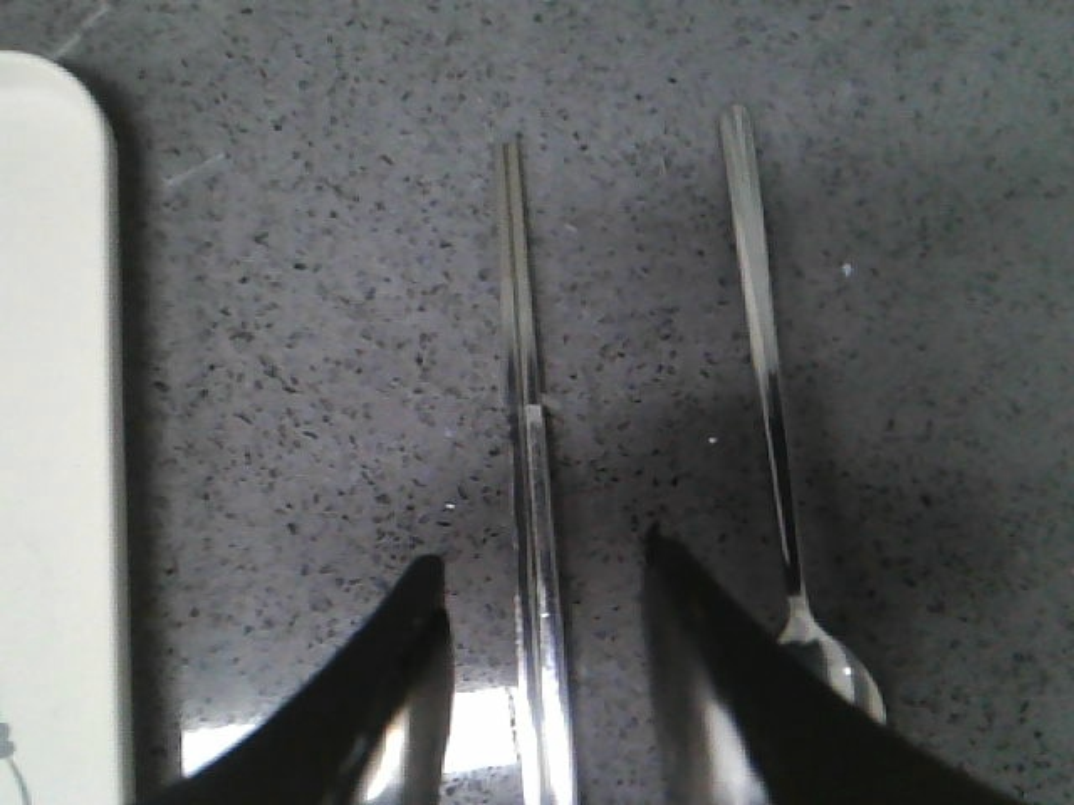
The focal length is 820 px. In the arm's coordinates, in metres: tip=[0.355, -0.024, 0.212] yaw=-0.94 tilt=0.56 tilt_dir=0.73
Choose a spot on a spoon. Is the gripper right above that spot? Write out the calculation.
Spoon: pixel (802, 638)
Going straight down, the gripper lands at: (575, 580)
Error right in the image ≈ 0.056 m
Error up in the image ≈ -0.015 m
Image right, in the arm's axes = (cos(yaw), sin(yaw)) = (cos(-0.94), sin(-0.94)) = (0.590, -0.808)
Image up, in the arm's axes = (-sin(yaw), cos(yaw)) = (0.808, 0.590)
Move = error right × image right + error up × image up = 0.056 × (0.590, -0.808) + (-0.015) × (0.808, 0.590) = (0.021, -0.054) m
New position = tip + move = (0.355, -0.024) + (0.021, -0.054) = (0.376, -0.078) m
Distance to move = √(0.021² + (-0.054)²) = 0.058 m
Lined up (within 0.02 m)? 0.058 ≥ 0.02, so no
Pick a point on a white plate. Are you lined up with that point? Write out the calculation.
White plate: pixel (61, 490)
Going straight down, the gripper lands at: (575, 580)
Error right in the image ≈ -0.136 m
Error up in the image ≈ 0.027 m
Image right, in the arm's axes = (cos(yaw), sin(yaw)) = (cos(-0.94), sin(-0.94)) = (0.590, -0.808)
Image up, in the arm's axes = (-sin(yaw), cos(yaw)) = (0.808, 0.590)
Move = error right × image right + error up × image up = -0.136 × (0.590, -0.808) + 0.027 × (0.808, 0.590) = (-0.058, 0.126) m
New position = tip + move = (0.355, -0.024) + (-0.058, 0.126) = (0.297, 0.102) m
Distance to move = √((-0.058)² + 0.126²) = 0.139 m
Lined up (within 0.02 m)? 0.139 ≥ 0.02, so no
